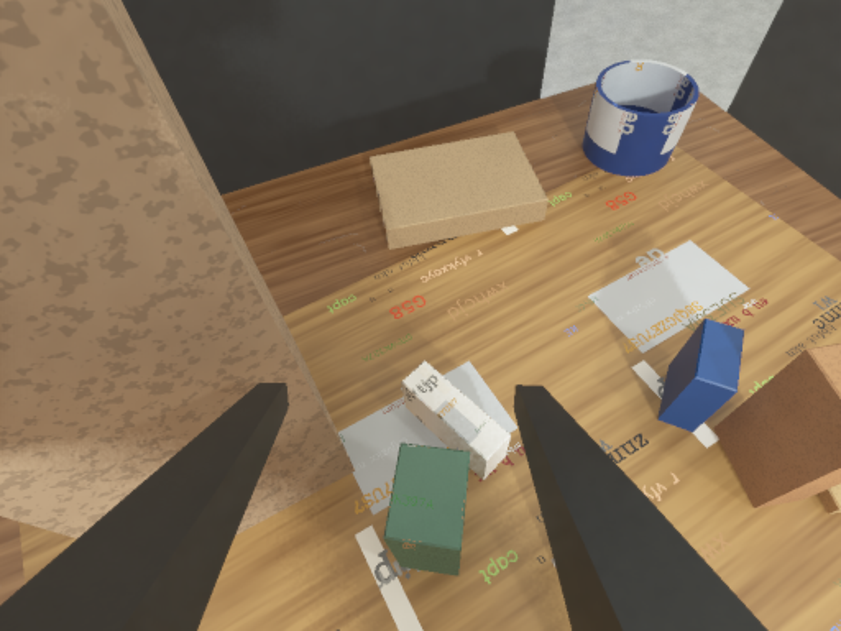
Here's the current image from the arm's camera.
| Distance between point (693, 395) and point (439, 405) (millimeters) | 127 |
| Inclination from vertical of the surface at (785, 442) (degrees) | 0 |
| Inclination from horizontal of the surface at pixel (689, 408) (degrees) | 90 |
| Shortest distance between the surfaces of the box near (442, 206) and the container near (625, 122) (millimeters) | 56 |
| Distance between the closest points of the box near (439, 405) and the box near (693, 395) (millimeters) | 89 |
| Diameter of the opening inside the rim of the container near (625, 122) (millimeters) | 65 |
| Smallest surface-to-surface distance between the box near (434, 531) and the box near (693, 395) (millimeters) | 117 |
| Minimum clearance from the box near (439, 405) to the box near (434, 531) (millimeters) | 13 |
